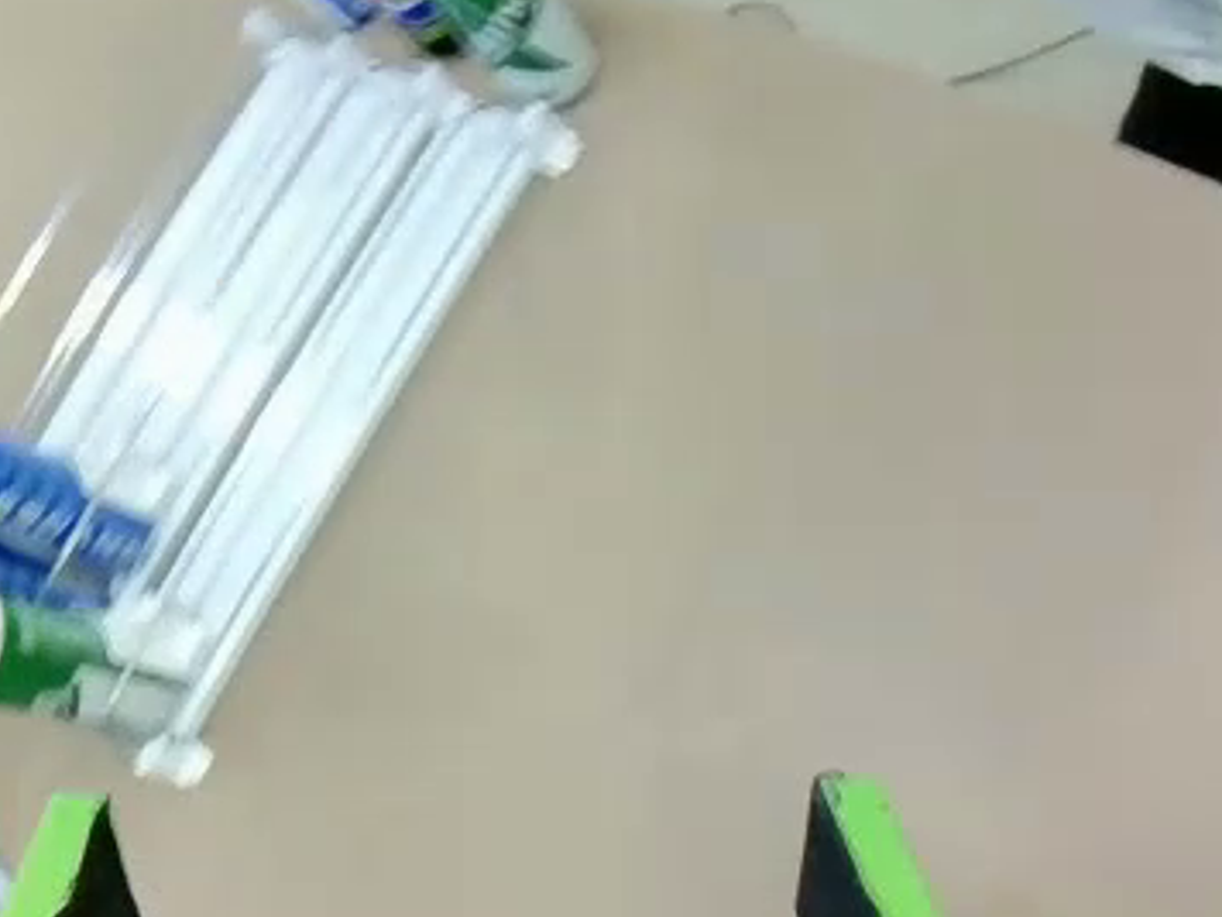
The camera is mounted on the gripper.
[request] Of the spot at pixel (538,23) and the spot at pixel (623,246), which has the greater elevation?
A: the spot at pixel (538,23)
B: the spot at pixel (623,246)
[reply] A: the spot at pixel (538,23)
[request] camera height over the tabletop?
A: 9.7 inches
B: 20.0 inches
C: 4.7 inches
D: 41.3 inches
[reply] B: 20.0 inches
